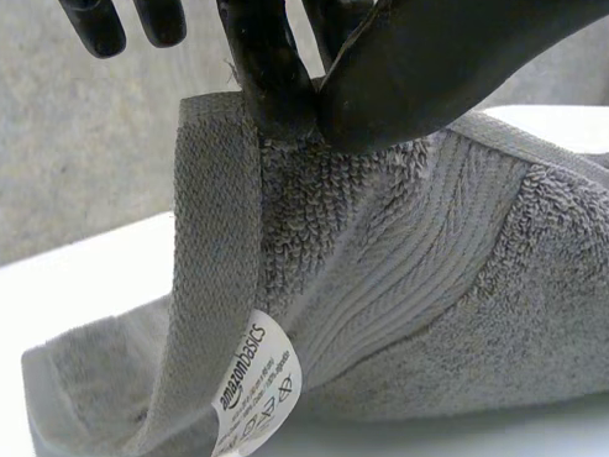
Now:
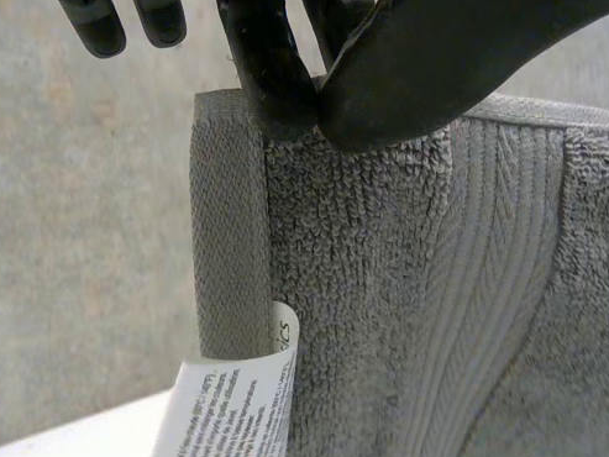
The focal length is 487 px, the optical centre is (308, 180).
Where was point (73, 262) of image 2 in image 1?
out of view
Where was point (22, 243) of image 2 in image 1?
out of view
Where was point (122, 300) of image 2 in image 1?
out of view
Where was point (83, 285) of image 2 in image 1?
out of view
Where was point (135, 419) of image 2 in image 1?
[23, 272]
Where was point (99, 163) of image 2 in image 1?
out of view
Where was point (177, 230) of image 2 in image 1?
[54, 73]
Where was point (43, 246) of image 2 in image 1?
out of view
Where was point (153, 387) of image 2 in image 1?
[45, 244]
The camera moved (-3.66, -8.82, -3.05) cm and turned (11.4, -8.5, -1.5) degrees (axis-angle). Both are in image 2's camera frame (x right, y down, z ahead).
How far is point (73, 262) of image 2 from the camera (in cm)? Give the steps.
Match in image 1: out of view, so can't triangulate
Estimated depth ≈ 65.7 cm
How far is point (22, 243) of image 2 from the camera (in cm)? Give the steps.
Match in image 1: out of view, so can't triangulate
Estimated depth ≈ 63.5 cm
